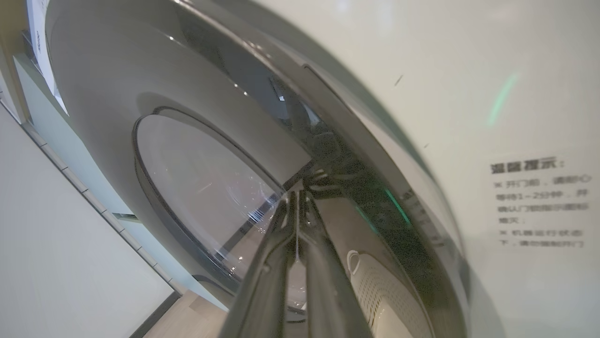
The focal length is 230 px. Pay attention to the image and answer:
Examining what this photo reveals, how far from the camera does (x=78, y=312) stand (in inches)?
30.85

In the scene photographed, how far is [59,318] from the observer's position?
74.1 cm

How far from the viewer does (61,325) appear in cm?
74.3

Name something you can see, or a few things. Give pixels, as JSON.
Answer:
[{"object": "printed notice", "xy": [539, 201]}]
